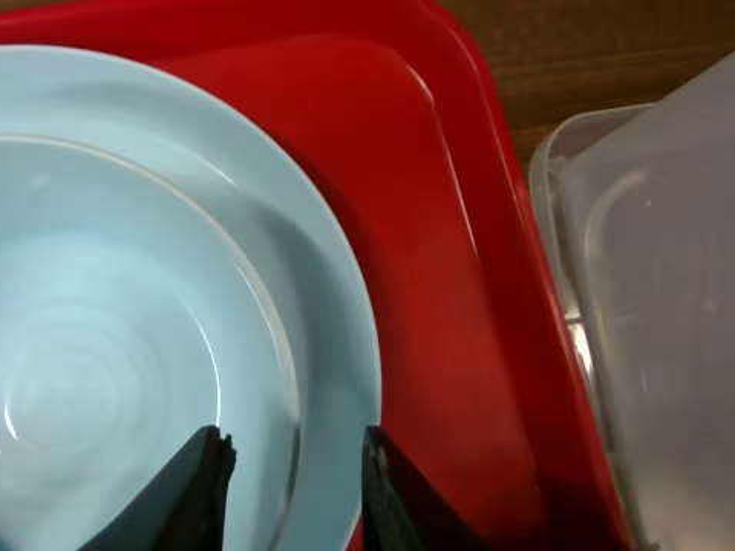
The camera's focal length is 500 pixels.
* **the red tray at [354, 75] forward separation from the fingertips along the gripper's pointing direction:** 11.8 cm.
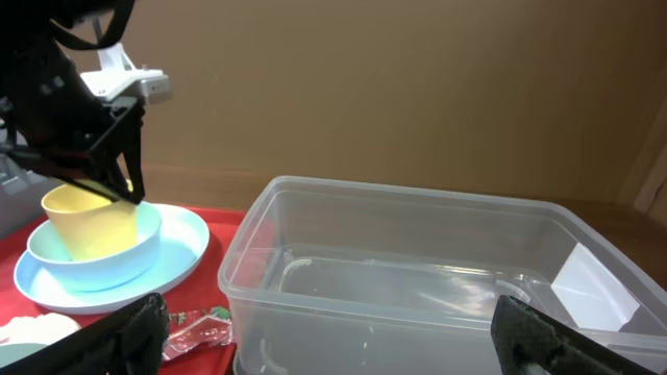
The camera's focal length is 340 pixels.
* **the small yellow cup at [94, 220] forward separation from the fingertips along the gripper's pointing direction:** 19.9 cm.
